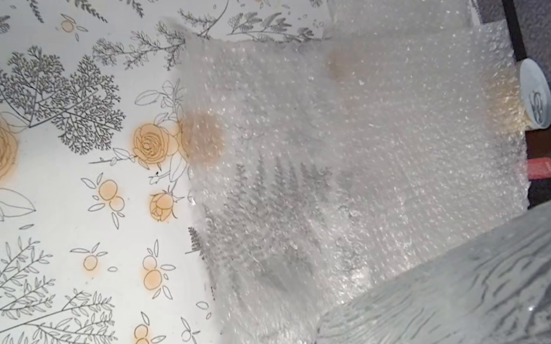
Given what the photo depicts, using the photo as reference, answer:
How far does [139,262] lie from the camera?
24.6 cm

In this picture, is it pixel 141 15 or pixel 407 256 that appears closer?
pixel 141 15

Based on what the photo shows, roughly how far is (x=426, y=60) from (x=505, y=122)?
0.368 ft

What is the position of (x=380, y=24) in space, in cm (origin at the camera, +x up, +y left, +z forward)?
(14.1, -10.0, 44.3)

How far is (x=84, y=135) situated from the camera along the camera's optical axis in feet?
0.751

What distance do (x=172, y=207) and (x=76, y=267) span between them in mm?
73

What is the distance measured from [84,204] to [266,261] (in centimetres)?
14.5

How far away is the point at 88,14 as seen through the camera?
9.39 inches

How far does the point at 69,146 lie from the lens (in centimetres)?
22.2

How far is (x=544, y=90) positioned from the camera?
1.816 ft

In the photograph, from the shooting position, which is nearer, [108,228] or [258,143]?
[108,228]

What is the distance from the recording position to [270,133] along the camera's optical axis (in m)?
0.335

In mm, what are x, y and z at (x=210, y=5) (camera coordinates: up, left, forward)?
(124, 52, 311)

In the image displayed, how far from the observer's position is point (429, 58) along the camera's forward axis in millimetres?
474

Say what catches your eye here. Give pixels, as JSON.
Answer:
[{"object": "glass vase", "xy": [521, 311]}]

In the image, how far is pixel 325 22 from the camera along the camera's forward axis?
0.407m

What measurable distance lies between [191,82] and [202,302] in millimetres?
144

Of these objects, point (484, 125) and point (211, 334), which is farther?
point (484, 125)
